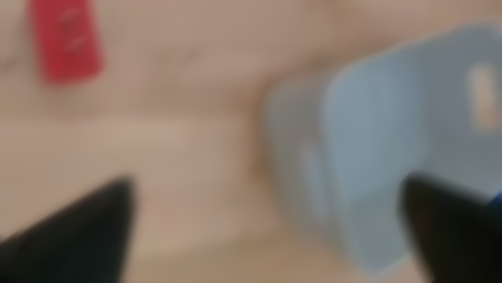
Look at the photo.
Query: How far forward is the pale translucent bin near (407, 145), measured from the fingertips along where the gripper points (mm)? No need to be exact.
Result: 273
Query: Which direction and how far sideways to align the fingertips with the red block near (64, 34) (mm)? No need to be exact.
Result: left: 87
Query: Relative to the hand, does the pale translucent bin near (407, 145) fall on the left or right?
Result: right
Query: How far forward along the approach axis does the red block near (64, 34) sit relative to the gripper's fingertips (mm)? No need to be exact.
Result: 103
